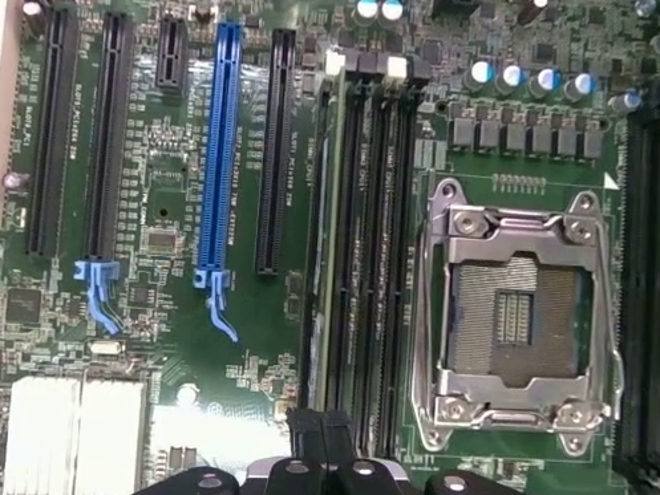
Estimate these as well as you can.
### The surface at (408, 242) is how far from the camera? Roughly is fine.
Around 20 cm.

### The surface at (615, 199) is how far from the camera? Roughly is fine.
Around 22 cm.

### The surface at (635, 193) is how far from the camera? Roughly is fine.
Around 21 cm.

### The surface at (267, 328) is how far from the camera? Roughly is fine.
Around 19 cm.

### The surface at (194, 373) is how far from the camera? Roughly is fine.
Around 19 cm.

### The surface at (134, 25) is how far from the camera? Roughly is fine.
Around 19 cm.

